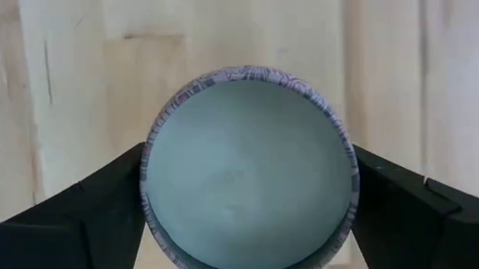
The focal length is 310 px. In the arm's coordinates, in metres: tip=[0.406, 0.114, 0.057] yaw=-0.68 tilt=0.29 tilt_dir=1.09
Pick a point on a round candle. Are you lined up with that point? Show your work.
Round candle: pixel (248, 169)
Going straight down, the gripper lands at: (250, 159)
Error right in the image ≈ -0.001 m
Error up in the image ≈ 0.003 m
Image right, in the arm's axes = (cos(yaw), sin(yaw)) = (cos(-0.68), sin(-0.68)) = (0.778, -0.629)
Image up, in the arm's axes = (-sin(yaw), cos(yaw)) = (0.629, 0.778)
Move = error right × image right + error up × image up = -0.001 × (0.778, -0.629) + 0.003 × (0.629, 0.778) = (0.001, 0.003) m
Target = tip + move = (0.406, 0.114) + (0.001, 0.003) = (0.407, 0.117) m
Distance to move = √(0.001² + 0.003²) = 0.003 m
Lined up (within 0.02 m)? 0.003 < 0.02, so yes
